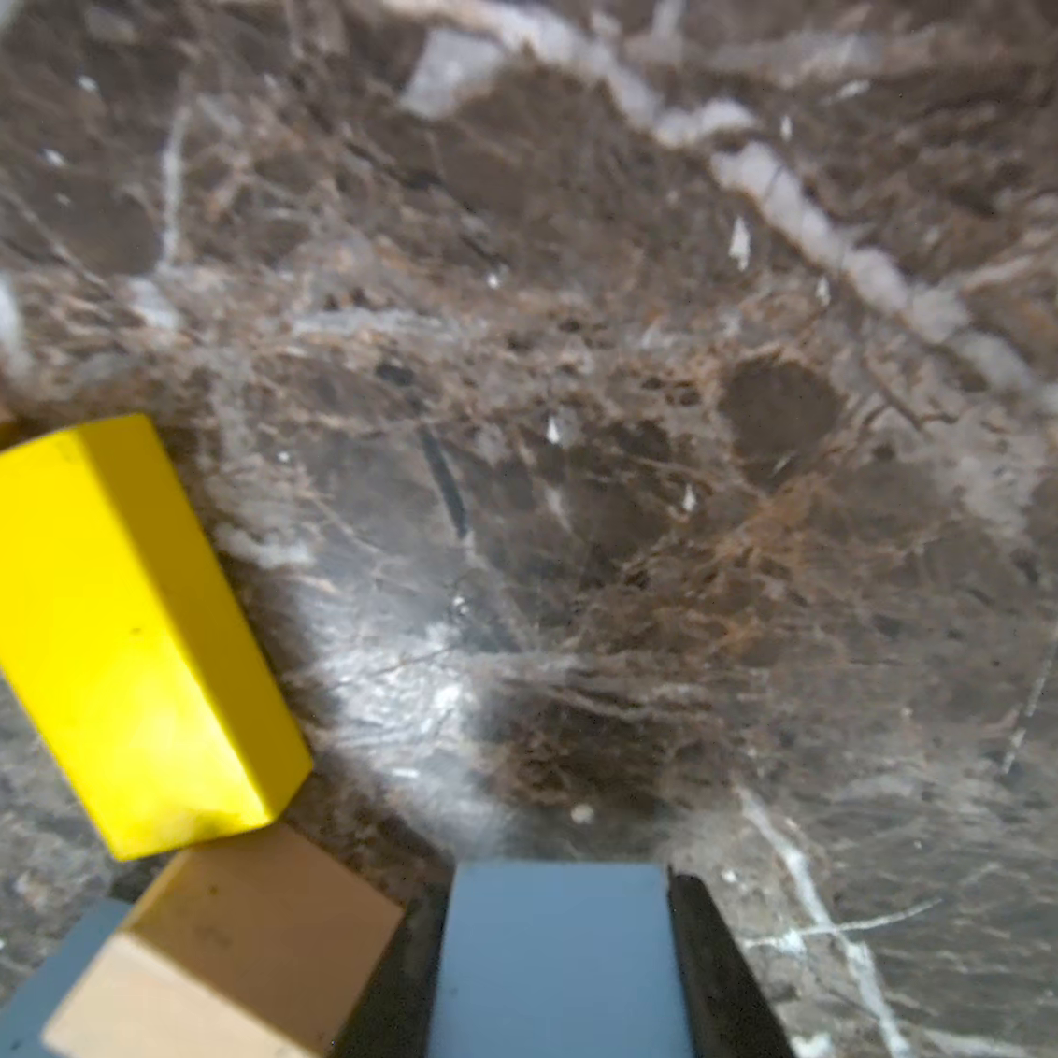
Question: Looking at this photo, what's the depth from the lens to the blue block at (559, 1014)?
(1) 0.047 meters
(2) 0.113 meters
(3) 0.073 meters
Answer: (3)

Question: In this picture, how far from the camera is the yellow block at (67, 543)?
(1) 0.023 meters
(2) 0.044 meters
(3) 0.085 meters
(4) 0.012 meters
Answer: (3)

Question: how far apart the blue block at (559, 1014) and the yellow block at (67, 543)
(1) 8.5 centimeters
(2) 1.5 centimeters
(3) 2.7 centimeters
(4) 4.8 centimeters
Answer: (1)

